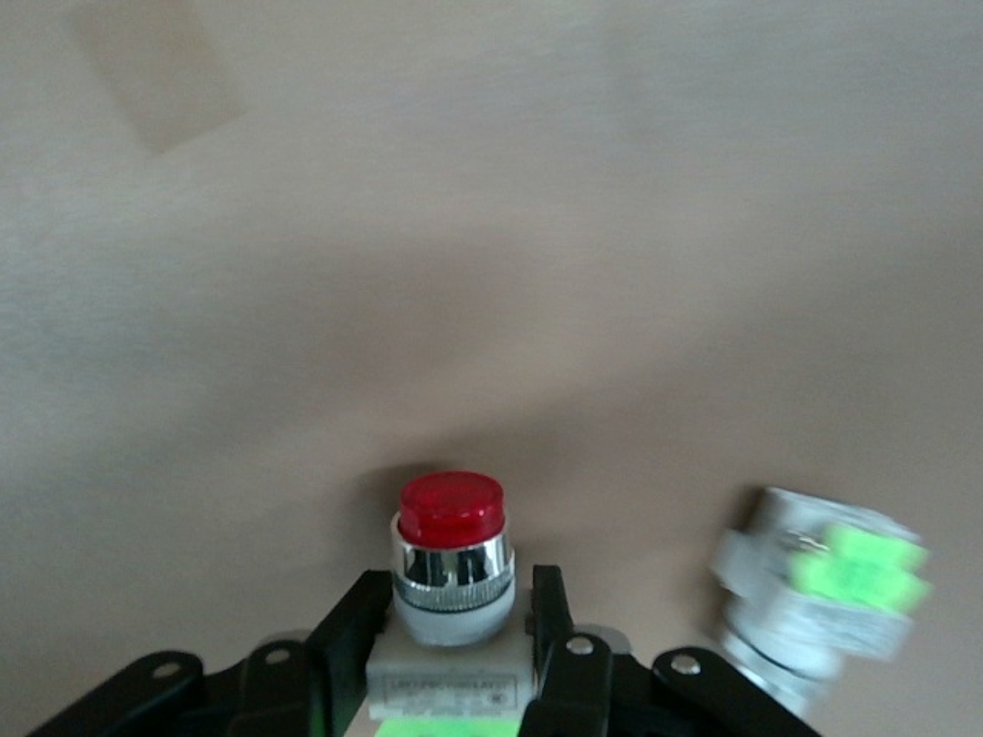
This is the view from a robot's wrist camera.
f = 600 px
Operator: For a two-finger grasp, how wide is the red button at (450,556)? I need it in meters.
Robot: Maybe 0.027 meters.
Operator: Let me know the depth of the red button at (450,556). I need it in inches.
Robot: About 4.9 inches.
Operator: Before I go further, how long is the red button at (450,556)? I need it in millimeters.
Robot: Probably 37 millimeters.
